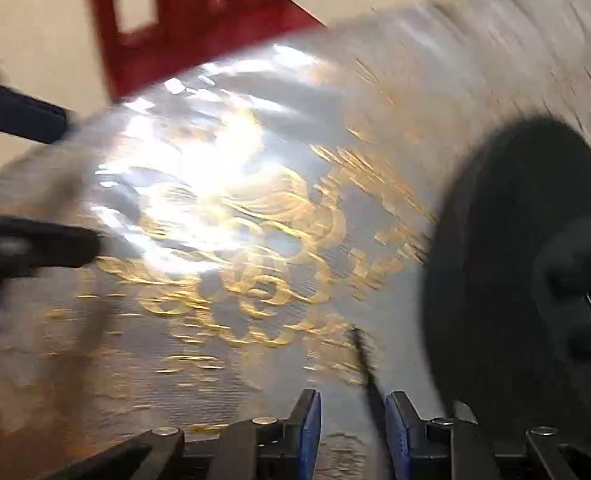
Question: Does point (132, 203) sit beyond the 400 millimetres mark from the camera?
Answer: Nope

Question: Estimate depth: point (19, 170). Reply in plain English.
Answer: The photo places point (19, 170) at a depth of 189 millimetres.

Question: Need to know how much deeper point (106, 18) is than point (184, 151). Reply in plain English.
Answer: The additional distance from the camera to point (106, 18), beyond point (184, 151), is 372 millimetres.

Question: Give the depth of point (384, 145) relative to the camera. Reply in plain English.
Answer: From the lens, point (384, 145) is about 221 millimetres away.

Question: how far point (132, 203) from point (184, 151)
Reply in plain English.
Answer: Taking depth into account, point (132, 203) and point (184, 151) are 34 millimetres apart.

